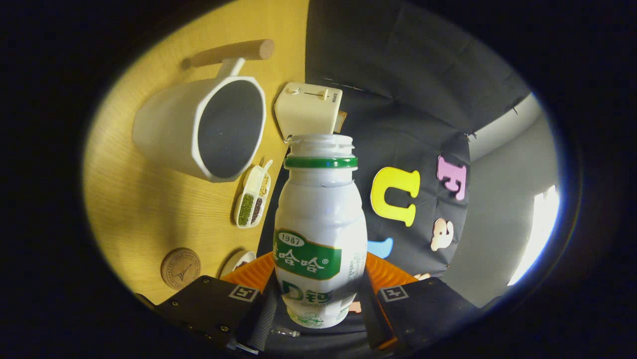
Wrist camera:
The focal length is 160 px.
Find which of the white juice bottle seen at x=318, y=234 and the small white box-shaped appliance seen at x=307, y=110 lies farther from the camera.
A) the white juice bottle B) the small white box-shaped appliance
B
Depth order question: does the spot at pixel x=330, y=127 come after the spot at pixel x=257, y=282 going away from the camera?
A) Yes B) No
A
Camera distance of the spot at pixel x=314, y=205?
A) 8 cm B) 11 cm C) 16 cm
A
Which is further off, the spot at pixel x=414, y=267 or the spot at pixel x=302, y=196?
A) the spot at pixel x=414, y=267 B) the spot at pixel x=302, y=196
A
Depth to the spot at pixel x=401, y=189, please.
A) 173 cm B) 85 cm C) 353 cm D) 42 cm
B
What is the Euclidean distance between the white juice bottle seen at x=318, y=234 and the small white box-shaped appliance seen at x=307, y=110?
A) 42 cm B) 21 cm
A
